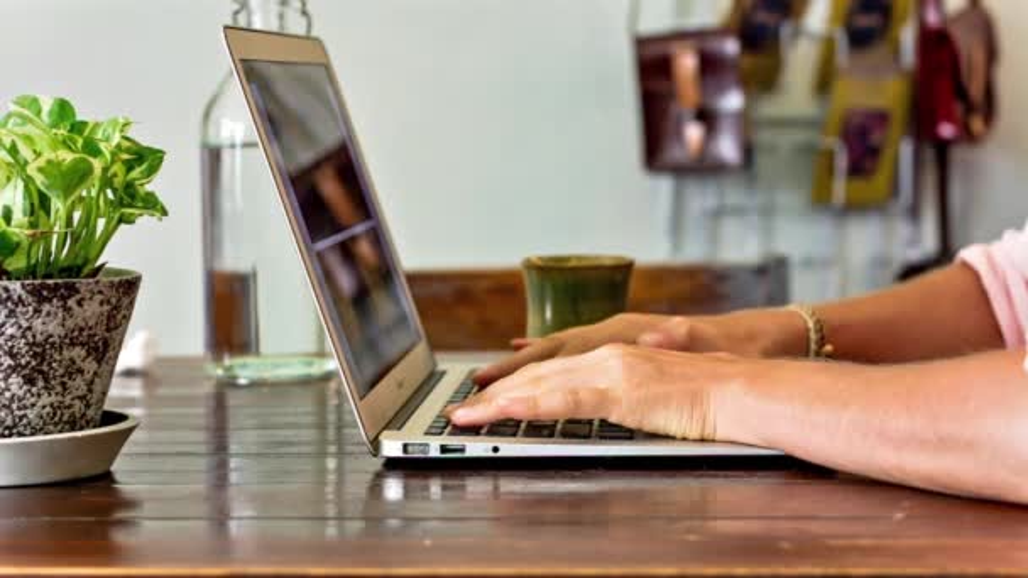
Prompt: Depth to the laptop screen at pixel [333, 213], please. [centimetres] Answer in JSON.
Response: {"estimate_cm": 127.2}

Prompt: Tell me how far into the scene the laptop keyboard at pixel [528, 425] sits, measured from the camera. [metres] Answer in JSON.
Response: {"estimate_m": 1.191}

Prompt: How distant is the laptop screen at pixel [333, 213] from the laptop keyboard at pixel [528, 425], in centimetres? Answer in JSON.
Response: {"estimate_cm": 17.8}

